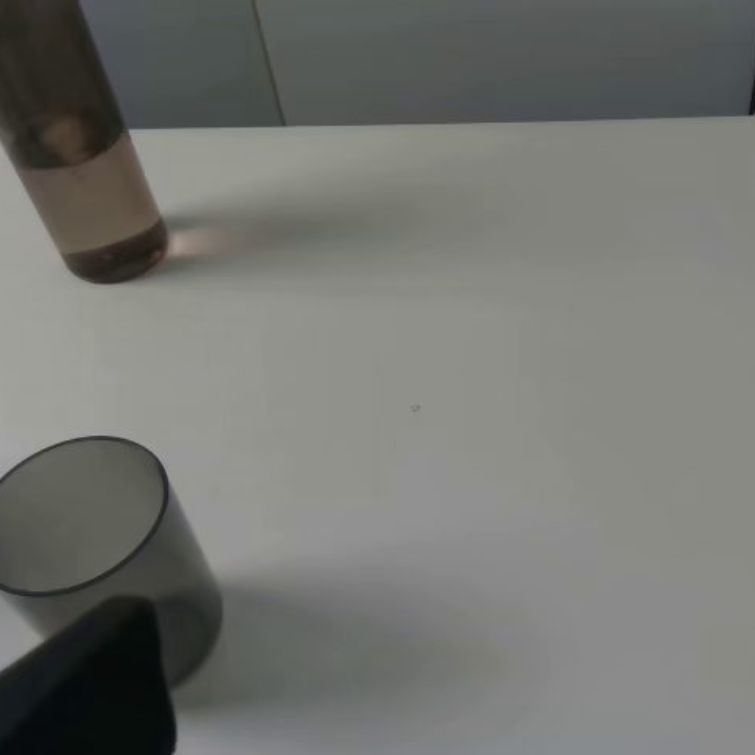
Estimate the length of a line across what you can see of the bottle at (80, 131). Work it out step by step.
Real size ≈ 6.1 cm
Edge pixels: (11, 159), (121, 116)
Size in the image = √((121 - 11)² + (159 - 116)²) = 118 px
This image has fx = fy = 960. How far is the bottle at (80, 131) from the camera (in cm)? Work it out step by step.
Distance from the camera = focal length · real size / size in the image = 960 · 6.1 / 118 = 49.6 cm
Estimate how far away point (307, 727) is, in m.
0.35
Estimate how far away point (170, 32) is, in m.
0.80
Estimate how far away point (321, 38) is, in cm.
78.9
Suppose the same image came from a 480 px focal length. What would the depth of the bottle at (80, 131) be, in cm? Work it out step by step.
Distance from the camera = focal length · real size / size in the image = 480 · 6.1 / 118 = 24.8 cm
